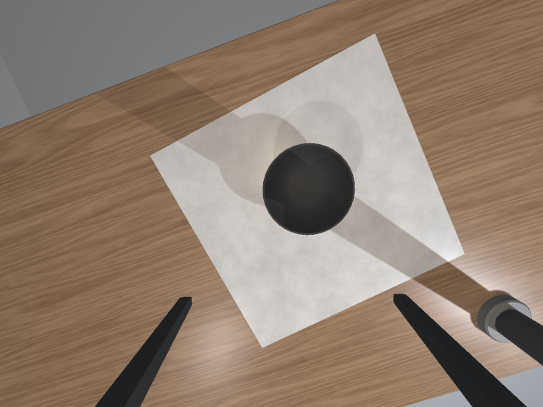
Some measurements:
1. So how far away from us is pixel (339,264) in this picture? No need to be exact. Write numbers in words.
forty-eight centimetres
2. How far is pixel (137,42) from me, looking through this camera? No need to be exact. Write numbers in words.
one hundred twenty-two centimetres
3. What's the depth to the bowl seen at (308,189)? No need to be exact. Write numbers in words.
forty-five centimetres
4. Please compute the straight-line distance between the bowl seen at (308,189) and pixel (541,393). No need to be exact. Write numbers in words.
two hundred twenty-nine centimetres
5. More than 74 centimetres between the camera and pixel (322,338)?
no
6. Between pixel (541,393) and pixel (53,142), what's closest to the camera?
pixel (53,142)
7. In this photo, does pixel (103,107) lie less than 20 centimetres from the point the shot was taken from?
no
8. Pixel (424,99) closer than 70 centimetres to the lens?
yes
